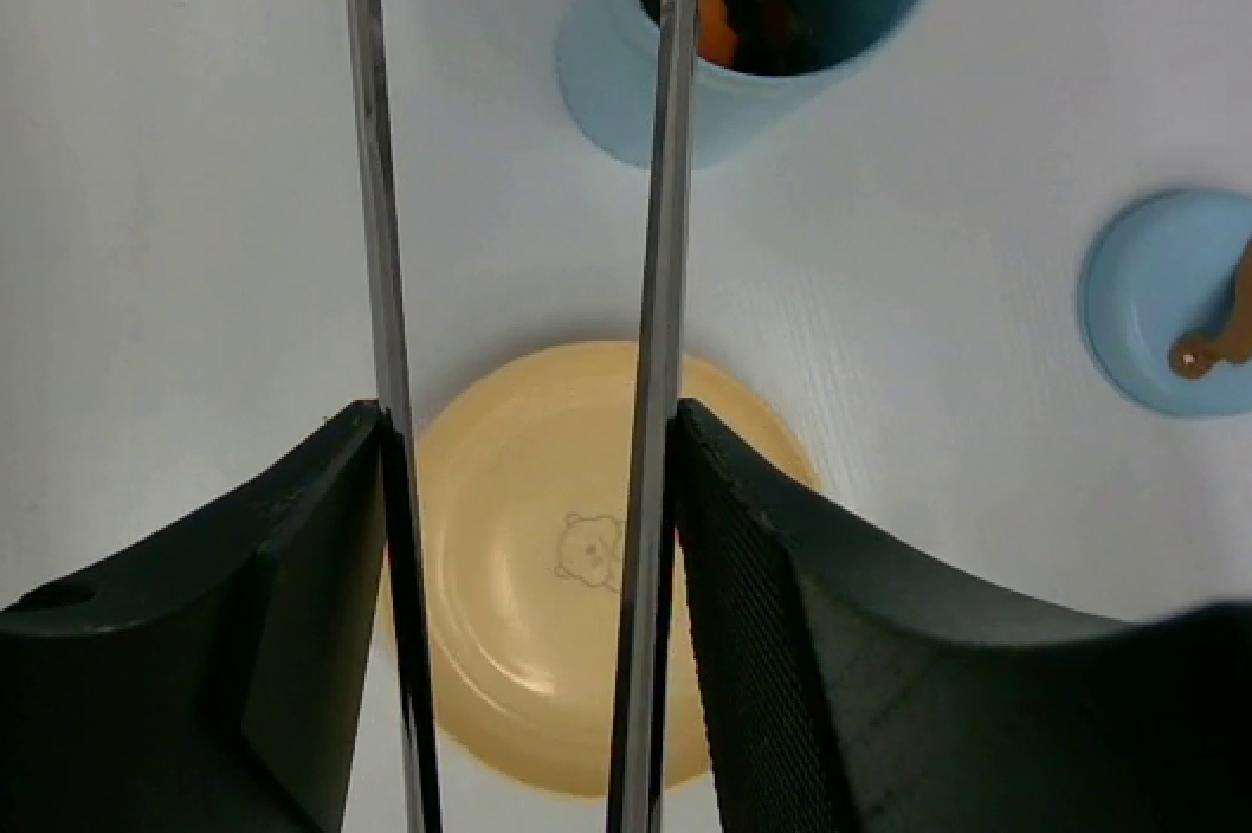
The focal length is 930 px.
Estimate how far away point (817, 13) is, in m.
0.37
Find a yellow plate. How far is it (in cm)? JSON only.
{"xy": [524, 457], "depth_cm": 41.7}
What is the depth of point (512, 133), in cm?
42.8
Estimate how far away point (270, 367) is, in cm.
41.9
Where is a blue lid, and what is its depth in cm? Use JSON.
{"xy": [1156, 285], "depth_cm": 41.9}
